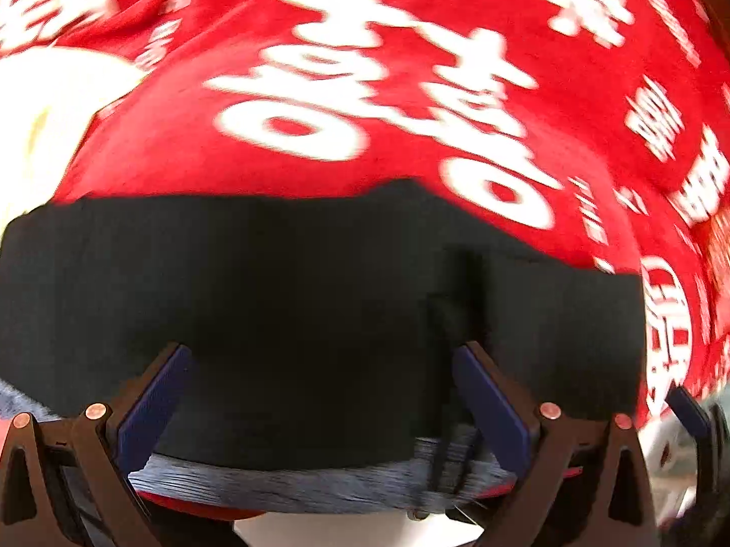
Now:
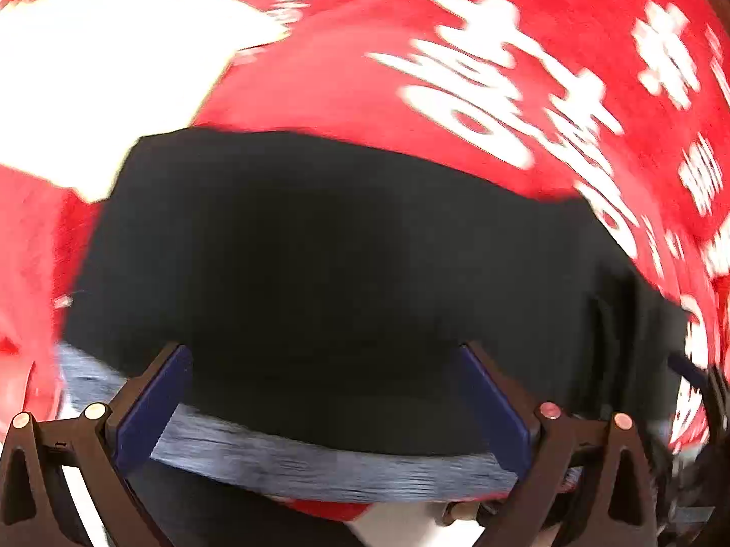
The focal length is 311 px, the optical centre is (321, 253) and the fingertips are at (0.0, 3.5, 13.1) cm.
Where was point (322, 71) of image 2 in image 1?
[156, 116]
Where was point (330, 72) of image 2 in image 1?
[162, 114]
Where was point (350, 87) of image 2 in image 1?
[173, 127]
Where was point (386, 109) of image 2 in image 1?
[193, 142]
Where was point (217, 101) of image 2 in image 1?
[74, 167]
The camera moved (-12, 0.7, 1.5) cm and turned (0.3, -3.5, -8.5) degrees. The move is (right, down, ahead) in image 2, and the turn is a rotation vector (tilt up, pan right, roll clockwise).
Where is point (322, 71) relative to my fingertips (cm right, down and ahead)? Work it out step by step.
Match in image 1: (156, 116)
Lens distortion: too large to triangulate
Depth by eye ≈ 23.0 cm
Right of the camera ≈ 0.0 cm
Down from the camera ≈ -15.4 cm
Offset = (right, down, depth) - fingertips = (0.0, -15.4, 23.0) - (0.0, 3.5, 13.1) = (0.0, -18.9, 9.9) cm
Between the fingers? no
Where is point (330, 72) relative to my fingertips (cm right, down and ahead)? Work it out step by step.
Match in image 1: (162, 114)
Lens distortion: too large to triangulate
Depth by eye ≈ 22.9 cm
Right of the camera ≈ 0.7 cm
Down from the camera ≈ -15.3 cm
Offset = (right, down, depth) - fingertips = (0.7, -15.3, 22.9) - (0.0, 3.5, 13.1) = (0.7, -18.8, 9.8) cm
Between the fingers? no
